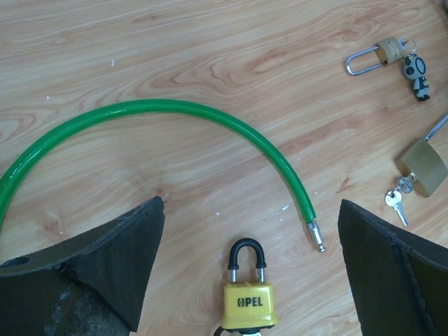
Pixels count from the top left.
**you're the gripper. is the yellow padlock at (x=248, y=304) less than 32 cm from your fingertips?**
Yes.

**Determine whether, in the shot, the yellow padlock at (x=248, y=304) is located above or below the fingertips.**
Below.

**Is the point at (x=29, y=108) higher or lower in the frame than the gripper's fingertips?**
Higher.

